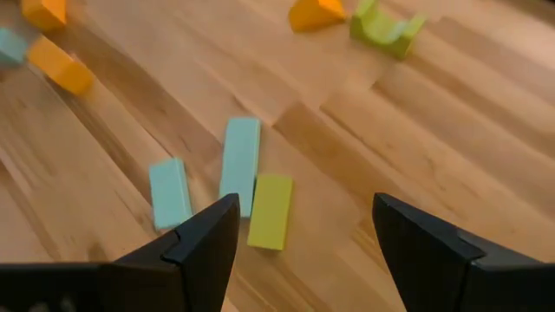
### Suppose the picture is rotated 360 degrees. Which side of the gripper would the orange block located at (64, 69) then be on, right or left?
left

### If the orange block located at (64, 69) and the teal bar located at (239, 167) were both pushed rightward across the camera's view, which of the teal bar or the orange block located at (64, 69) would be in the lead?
the teal bar

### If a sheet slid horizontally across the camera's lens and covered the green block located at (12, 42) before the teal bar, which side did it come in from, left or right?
left

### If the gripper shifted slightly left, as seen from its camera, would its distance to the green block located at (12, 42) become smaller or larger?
smaller

